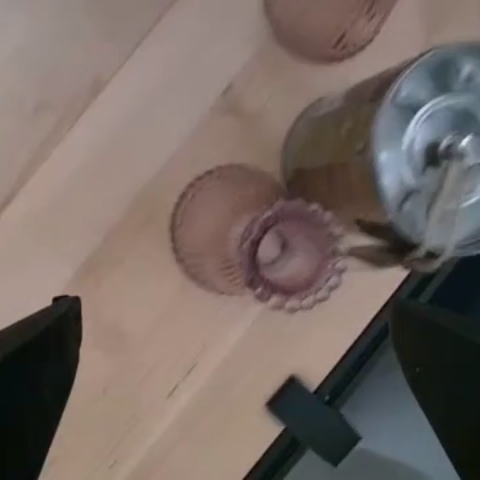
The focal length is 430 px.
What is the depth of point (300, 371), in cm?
25.6
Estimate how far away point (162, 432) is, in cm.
24.4
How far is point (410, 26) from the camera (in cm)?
24.0
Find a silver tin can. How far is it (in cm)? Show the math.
Position in the image: (426, 152)
Edge pixels: (390, 69), (473, 254)
Size in the image = sqrt((473 - 390)**2 + (254 - 69)**2) = 203 px
Actual size ~ 7.5 cm
Depth = focal length * actual size / size in the image = 430 * 7.5 / 203 = 15.9 cm
